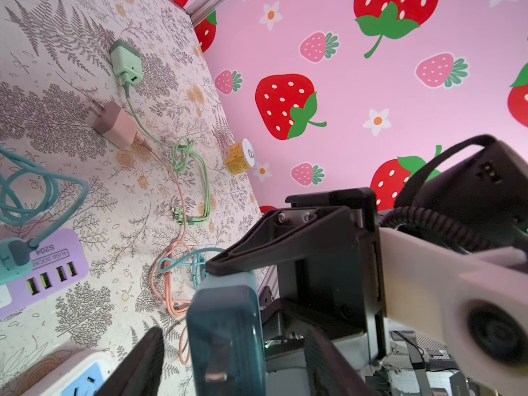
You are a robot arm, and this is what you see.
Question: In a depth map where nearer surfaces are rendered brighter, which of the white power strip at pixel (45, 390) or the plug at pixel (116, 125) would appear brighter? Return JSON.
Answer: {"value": "the white power strip"}

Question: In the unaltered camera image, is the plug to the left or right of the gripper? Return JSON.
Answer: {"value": "left"}

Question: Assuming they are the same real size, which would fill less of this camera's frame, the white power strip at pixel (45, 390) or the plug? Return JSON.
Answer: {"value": "the plug"}

